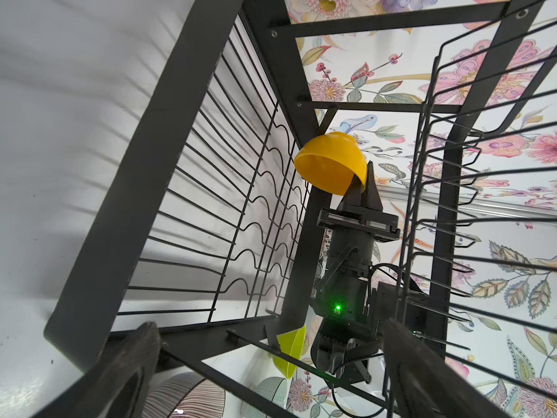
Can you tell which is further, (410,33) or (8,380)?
(410,33)

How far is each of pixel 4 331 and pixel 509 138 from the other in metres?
0.727

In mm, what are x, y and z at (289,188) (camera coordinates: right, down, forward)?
(17, -34, 408)

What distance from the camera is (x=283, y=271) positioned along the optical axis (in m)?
0.465

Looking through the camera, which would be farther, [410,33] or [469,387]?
[410,33]

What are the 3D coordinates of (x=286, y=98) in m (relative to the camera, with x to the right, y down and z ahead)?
(0.010, -0.137, 0.309)

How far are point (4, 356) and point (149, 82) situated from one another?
18.2 centimetres

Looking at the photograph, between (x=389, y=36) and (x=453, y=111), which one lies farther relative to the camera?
(x=389, y=36)

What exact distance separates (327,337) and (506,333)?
70.5 cm

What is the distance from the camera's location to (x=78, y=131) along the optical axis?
13.9 cm

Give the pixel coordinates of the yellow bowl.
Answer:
[329,163]

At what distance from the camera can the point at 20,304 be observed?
130 millimetres

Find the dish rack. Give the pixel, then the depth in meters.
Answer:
[142, 173], 0.135 meters

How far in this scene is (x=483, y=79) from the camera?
0.679 feet

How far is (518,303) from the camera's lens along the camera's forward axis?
687 mm

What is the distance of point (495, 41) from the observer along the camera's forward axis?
17.9 cm

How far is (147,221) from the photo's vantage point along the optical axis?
0.120m

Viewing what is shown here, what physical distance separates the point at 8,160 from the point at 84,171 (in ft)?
0.112

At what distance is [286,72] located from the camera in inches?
10.59
